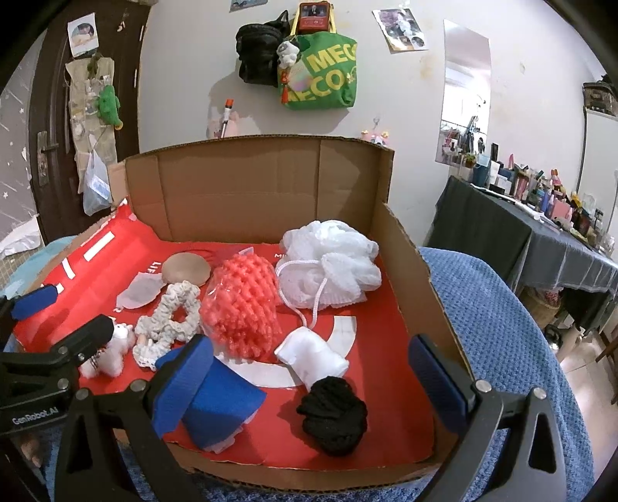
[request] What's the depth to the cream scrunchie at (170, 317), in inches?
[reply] 6.1 inches
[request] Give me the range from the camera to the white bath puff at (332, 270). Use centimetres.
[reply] 18.5 centimetres
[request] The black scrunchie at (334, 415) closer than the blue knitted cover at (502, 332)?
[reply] Yep
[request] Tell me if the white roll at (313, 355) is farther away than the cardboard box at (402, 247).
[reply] Nope
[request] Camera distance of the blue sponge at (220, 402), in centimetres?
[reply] 12.0 centimetres
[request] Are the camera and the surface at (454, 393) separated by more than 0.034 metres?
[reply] Yep
